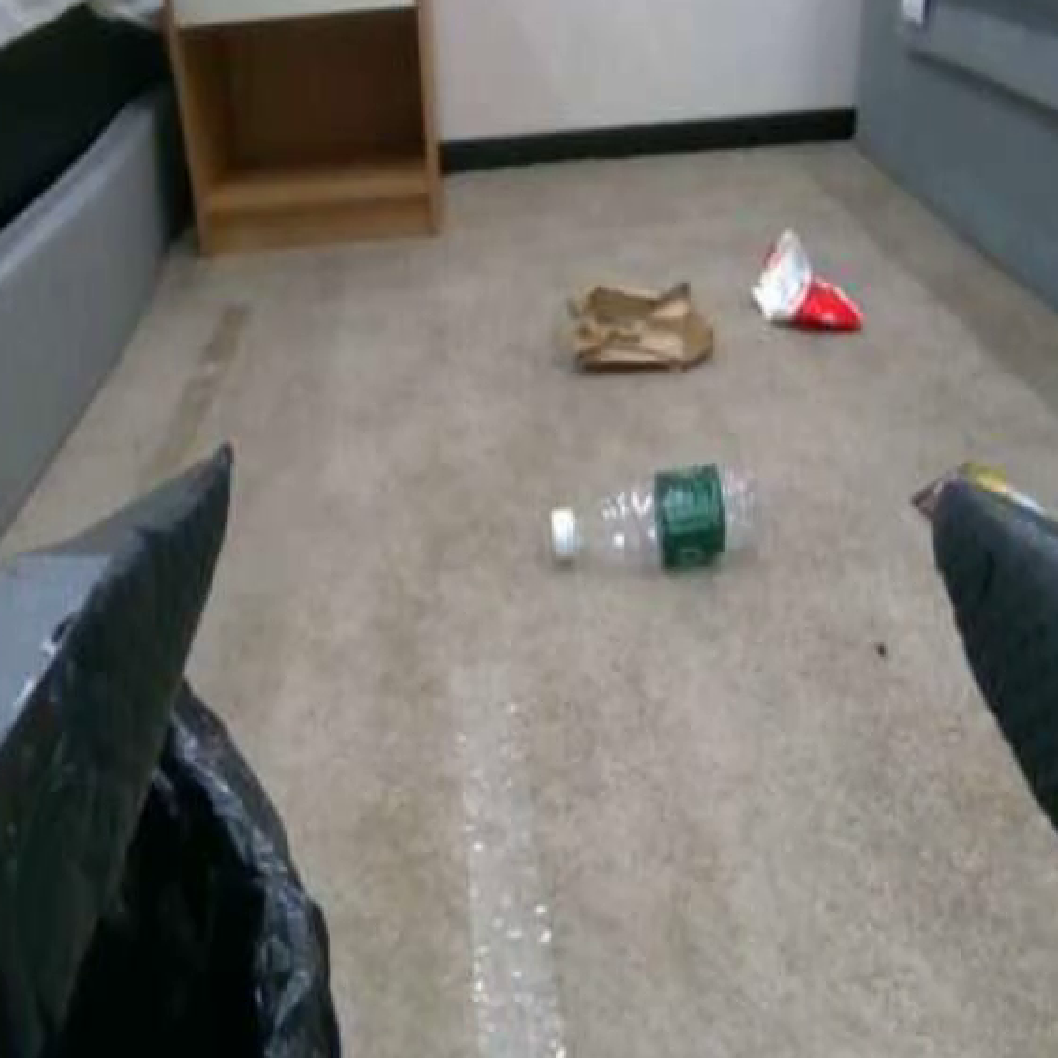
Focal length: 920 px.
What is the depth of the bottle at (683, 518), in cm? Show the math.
Real size ≈ 19.3 cm
Edge pixels: (551, 536), (756, 509)
Size in pixels = √((756 − 551)² + (536 − 509)²) = 207 px
Depth = focal length × real size ÷ size in pixels = 920 × 19.3 ÷ 207 = 85.8 cm
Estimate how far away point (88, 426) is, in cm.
110.5
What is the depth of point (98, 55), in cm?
132.8
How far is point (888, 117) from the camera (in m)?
1.622
